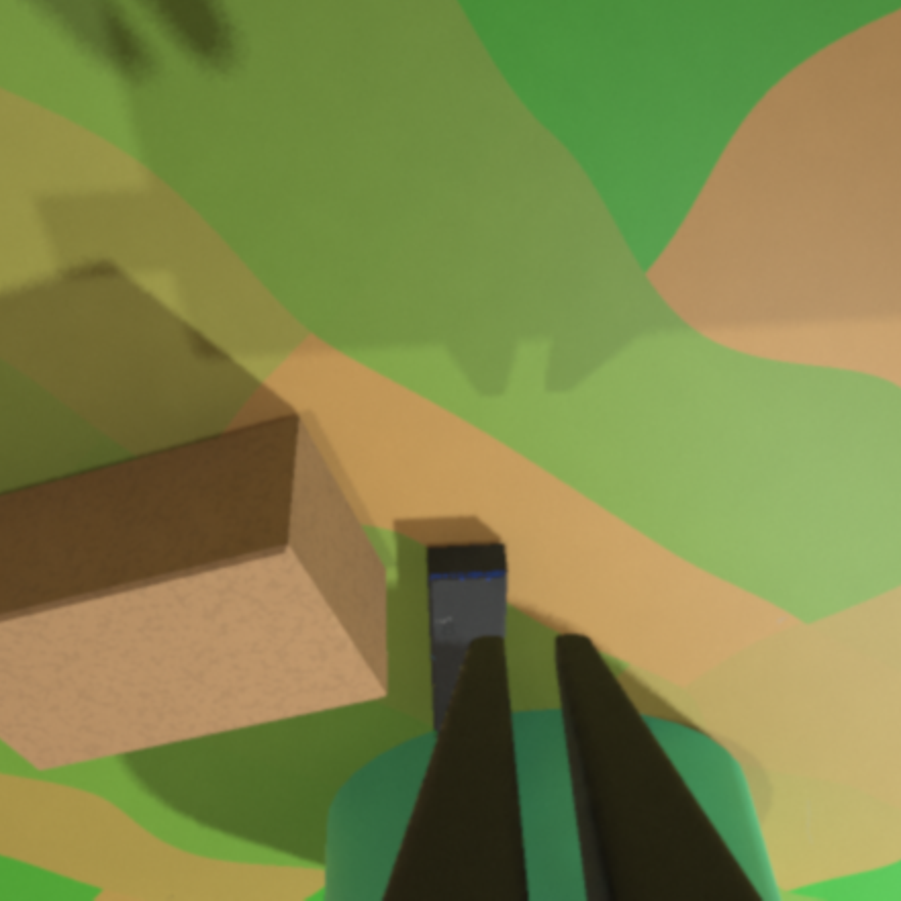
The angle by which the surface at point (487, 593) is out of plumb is 90°.
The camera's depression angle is 45°.
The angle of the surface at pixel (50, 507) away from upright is 0°.
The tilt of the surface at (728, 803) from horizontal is 90°.
